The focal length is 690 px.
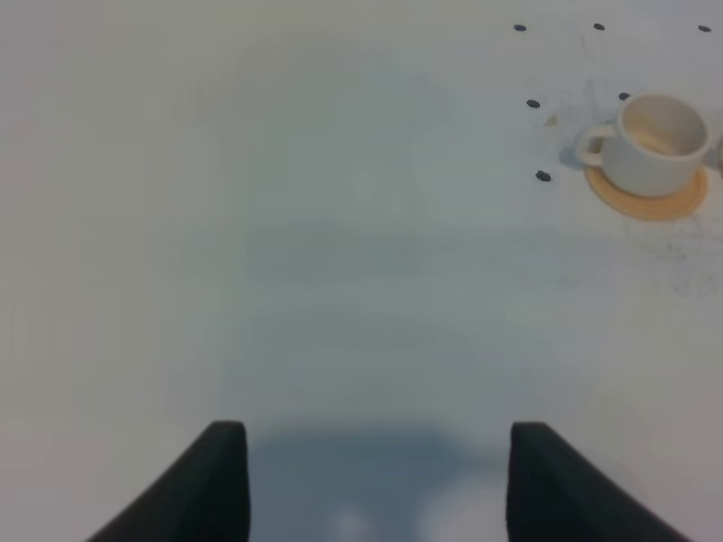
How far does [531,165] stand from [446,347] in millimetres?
137

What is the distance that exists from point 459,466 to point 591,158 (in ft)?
0.658

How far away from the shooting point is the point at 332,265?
36.4 cm

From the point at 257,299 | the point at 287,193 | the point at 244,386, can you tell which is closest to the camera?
the point at 244,386

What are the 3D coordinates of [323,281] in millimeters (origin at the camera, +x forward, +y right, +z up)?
(358, -19, -8)

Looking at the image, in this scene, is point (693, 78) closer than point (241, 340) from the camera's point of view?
No

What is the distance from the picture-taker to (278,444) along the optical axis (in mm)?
306

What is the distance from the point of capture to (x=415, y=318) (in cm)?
34.4

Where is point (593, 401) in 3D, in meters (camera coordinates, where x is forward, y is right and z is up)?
(0.318, 0.107, -0.062)

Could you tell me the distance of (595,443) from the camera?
0.306m

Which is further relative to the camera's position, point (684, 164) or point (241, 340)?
point (684, 164)

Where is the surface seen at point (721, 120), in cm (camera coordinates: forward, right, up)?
(43.3, 22.5, 9.2)

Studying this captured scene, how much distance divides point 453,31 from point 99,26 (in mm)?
249

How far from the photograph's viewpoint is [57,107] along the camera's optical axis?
1.436 feet

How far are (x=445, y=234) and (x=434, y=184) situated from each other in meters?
0.037

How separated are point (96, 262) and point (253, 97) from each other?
15.0 centimetres

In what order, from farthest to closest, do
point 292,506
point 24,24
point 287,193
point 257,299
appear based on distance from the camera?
point 24,24 > point 287,193 > point 257,299 > point 292,506

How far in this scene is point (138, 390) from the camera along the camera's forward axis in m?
0.321

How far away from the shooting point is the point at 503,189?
39.6 centimetres

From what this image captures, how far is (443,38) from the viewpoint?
1.576 ft

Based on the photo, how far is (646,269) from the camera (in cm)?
36.3

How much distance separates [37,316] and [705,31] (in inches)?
18.36

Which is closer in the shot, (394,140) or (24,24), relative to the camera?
(394,140)
